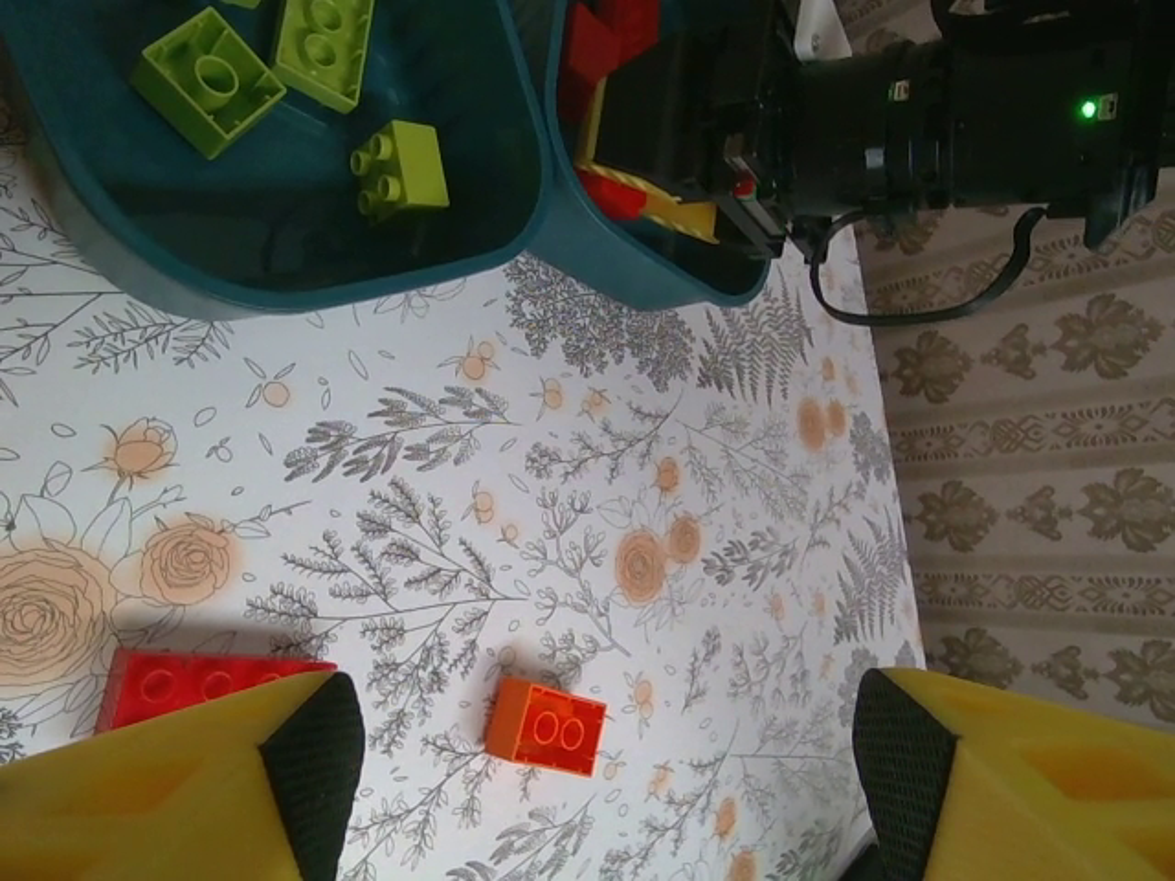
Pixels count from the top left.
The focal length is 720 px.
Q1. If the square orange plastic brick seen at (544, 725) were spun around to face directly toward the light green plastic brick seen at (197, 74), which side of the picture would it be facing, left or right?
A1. left

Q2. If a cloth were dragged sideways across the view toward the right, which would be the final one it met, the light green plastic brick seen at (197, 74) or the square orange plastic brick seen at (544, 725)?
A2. the square orange plastic brick

